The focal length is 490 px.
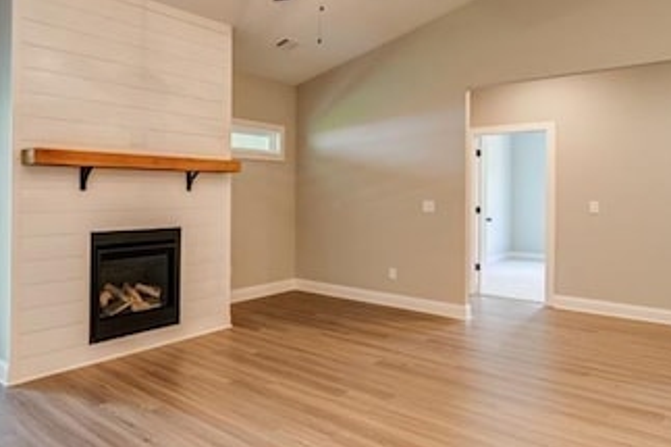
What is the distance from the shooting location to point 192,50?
4323 mm

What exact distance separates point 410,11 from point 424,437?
4.13 m

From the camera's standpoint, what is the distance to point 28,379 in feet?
10.5

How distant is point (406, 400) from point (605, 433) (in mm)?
1064

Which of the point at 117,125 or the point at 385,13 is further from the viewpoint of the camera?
the point at 385,13

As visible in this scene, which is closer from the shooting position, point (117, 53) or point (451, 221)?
point (117, 53)

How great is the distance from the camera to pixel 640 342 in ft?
17.3

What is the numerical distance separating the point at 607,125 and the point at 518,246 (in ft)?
15.9

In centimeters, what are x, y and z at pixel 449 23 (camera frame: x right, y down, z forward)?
(114, -216, 554)

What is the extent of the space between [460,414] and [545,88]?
4726mm

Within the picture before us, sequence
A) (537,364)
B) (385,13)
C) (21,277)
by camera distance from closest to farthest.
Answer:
(21,277), (537,364), (385,13)

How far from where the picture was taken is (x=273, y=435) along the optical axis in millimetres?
2825

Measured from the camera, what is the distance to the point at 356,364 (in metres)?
4.10

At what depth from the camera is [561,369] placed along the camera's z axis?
433 centimetres

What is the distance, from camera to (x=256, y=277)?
638cm

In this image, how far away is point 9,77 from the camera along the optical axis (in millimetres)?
3019

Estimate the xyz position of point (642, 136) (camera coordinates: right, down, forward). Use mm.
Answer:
(3220, -995, 6198)

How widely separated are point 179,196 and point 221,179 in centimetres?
54

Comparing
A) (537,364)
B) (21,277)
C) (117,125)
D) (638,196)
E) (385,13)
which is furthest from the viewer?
(638,196)

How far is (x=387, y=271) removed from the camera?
620 cm

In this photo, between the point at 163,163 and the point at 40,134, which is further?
the point at 163,163

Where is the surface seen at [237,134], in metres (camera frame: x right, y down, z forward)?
(-1.28, -1.13, 6.00)

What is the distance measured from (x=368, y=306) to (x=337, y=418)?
3.07 meters
